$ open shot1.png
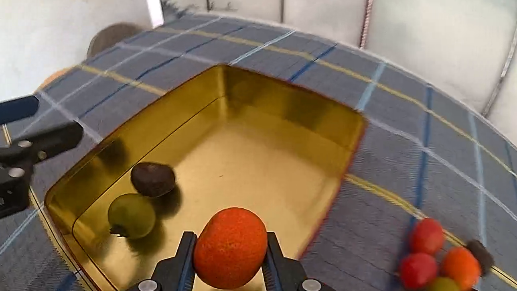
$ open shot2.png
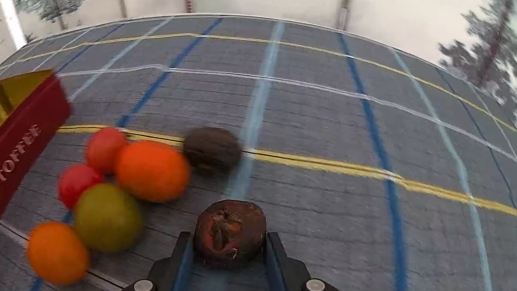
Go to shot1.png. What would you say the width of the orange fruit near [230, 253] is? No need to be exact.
Approximately 29 millimeters.
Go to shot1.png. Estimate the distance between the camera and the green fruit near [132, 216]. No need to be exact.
It's roughly 165 millimeters from the lens.
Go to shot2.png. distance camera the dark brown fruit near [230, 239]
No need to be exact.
It's about 108 millimeters away.
